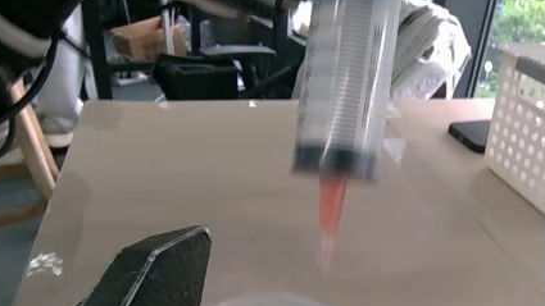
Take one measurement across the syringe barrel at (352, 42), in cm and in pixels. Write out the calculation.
Physical size ≈ 4.0 cm
Edge pixels: (309, 37), (393, 48)
Size in the image = sqrt((393 - 309)^2 + (48 - 37)^2) = 85 px
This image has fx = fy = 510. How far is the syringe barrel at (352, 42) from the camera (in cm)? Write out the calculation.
Depth = focal length * physical size / size in the image = 510 * 4.0 / 85 = 24.0 cm
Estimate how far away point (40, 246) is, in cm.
39.1
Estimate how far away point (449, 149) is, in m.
0.572
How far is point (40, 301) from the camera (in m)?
0.340
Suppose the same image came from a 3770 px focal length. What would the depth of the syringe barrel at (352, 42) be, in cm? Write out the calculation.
Depth = focal length * physical size / size in the image = 3770 * 4.0 / 85 = 177.4 cm
